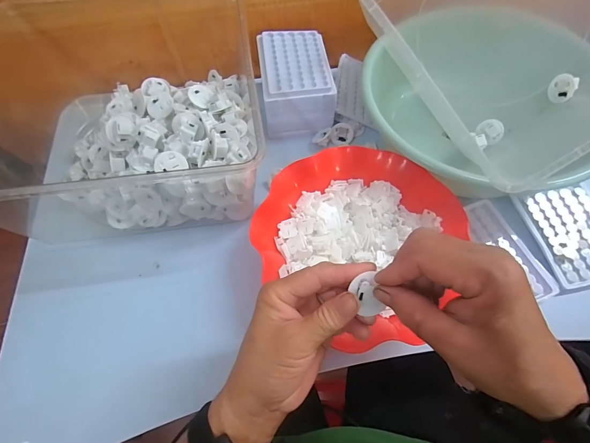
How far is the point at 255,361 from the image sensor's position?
0.212m

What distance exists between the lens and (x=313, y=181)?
15.33 inches

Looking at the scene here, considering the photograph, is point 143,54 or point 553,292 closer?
point 553,292

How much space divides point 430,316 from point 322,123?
1.110ft

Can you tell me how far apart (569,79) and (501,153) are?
102mm

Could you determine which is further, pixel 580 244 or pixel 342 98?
pixel 342 98

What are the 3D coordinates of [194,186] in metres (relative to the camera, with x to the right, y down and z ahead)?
(-0.106, -0.037, 0.333)

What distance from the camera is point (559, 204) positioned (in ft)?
1.288

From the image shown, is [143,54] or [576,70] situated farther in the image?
[143,54]

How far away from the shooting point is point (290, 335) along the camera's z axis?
8.28 inches

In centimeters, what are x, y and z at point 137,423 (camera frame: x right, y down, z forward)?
(-15.5, 19.9, 31.0)

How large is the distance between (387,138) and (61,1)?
459 millimetres

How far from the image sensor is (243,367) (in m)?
0.215

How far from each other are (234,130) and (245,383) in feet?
0.842

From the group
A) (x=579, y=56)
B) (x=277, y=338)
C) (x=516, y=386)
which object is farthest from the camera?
(x=579, y=56)

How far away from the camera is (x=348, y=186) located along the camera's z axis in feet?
1.296

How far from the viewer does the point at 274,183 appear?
360 millimetres

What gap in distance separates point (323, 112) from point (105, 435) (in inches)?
17.42

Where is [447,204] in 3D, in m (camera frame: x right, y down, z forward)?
(0.172, -0.019, 0.353)

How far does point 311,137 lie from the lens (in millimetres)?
472

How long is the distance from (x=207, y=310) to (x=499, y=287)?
29.8 cm

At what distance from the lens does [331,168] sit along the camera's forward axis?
1.274 ft

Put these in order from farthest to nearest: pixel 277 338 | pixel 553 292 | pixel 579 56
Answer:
pixel 579 56 > pixel 553 292 > pixel 277 338
